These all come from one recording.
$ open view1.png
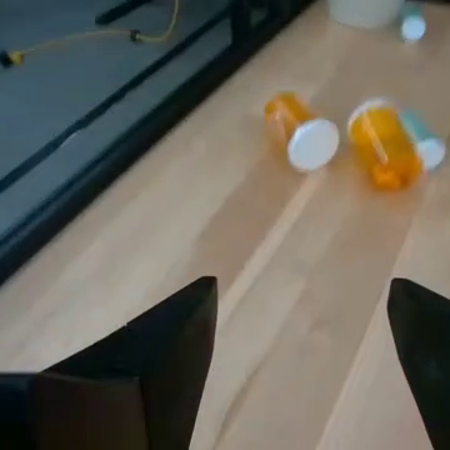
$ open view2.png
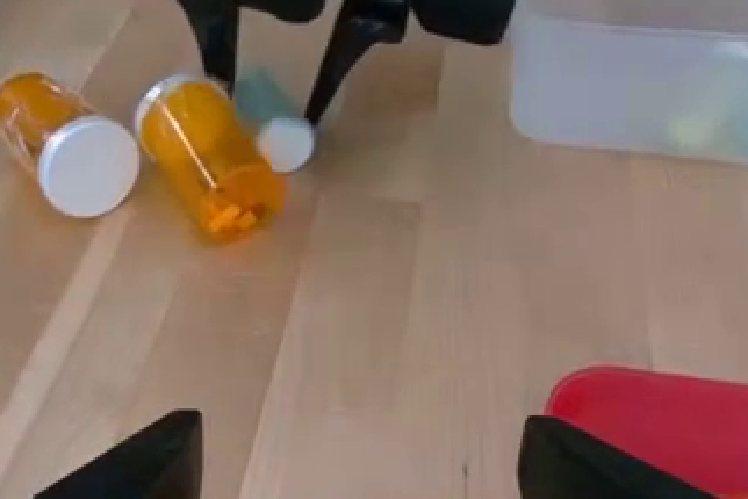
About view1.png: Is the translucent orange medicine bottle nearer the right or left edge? Right
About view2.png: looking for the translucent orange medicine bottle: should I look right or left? Left
